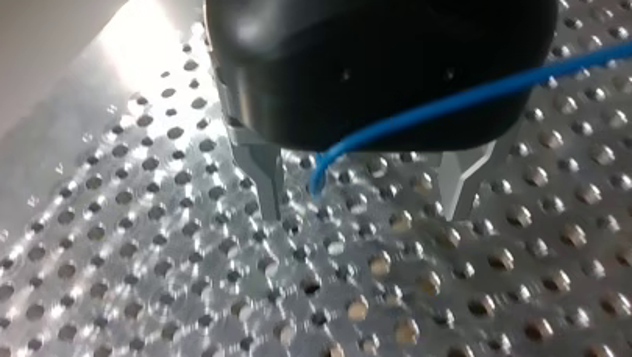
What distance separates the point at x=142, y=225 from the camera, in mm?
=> Approximately 213 millimetres.
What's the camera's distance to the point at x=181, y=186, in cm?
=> Depth: 22.0 centimetres.
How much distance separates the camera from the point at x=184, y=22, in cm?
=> I'd say 27.9 centimetres.
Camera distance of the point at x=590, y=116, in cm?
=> Close to 19.9 centimetres.
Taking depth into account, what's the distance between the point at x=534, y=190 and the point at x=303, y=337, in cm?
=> Around 10.7 centimetres, point to point.
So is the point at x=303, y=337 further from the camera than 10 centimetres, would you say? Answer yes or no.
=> yes
